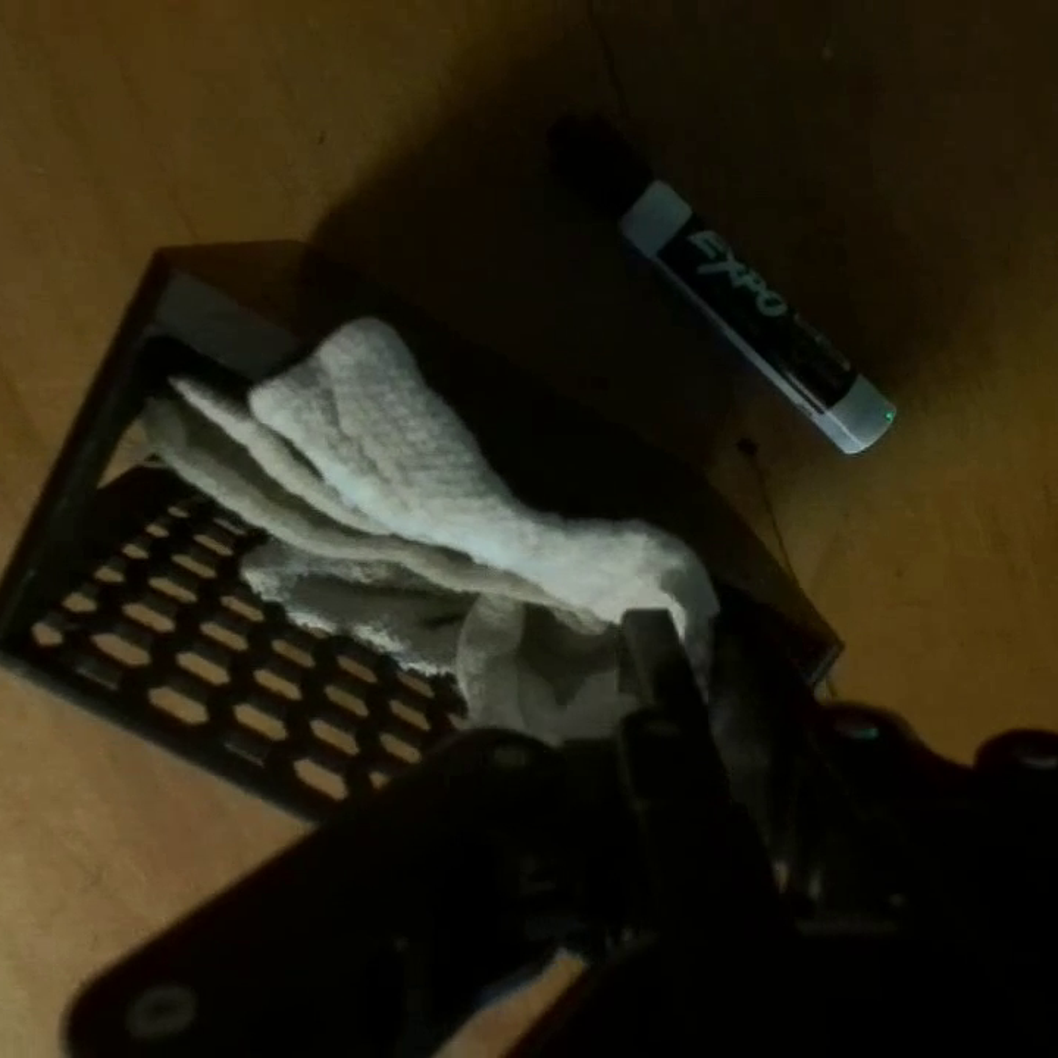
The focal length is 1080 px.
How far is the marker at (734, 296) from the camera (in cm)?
29.2
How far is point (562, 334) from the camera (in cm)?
30.7
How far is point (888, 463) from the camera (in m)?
0.32
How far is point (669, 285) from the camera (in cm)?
30.3
